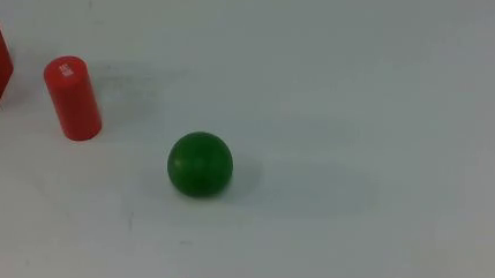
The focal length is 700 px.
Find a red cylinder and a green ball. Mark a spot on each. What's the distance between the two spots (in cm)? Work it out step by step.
Red cylinder: pixel (65, 74), depth ≈ 46.7 cm
Green ball: pixel (201, 160), depth ≈ 44.9 cm
Difference across the image ≈ 10.7 cm
Depth difference = 46.7 - 44.9 = 1.8 cm
Straight-line distance = sqrt(difference across the image^2 + depth difference^2) = sqrt(10.7^2 + 1.8^2) = 10.9 cm
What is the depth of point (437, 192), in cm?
47.3
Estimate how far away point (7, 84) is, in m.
0.55
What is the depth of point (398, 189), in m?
0.47
